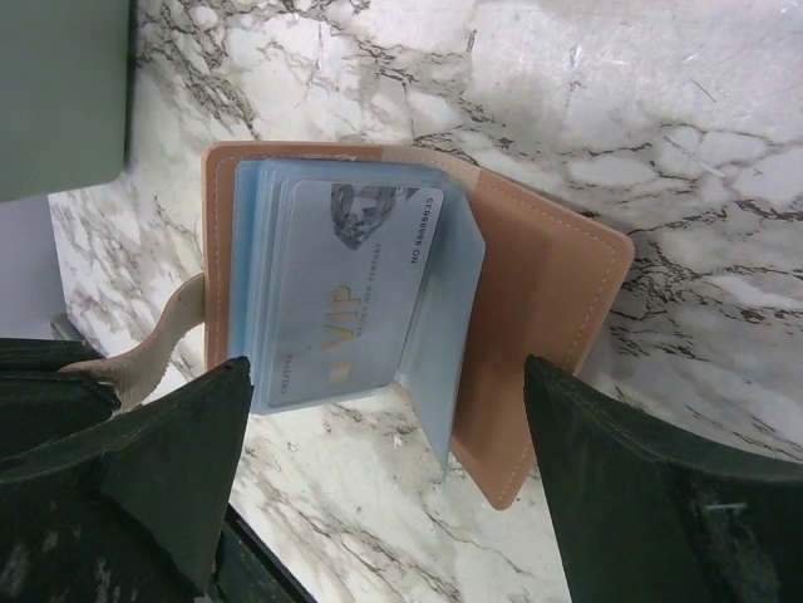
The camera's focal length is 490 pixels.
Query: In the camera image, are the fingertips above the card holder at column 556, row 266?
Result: no
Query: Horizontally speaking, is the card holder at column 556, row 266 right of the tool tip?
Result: yes
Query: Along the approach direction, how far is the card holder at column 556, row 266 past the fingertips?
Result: 2.0 cm
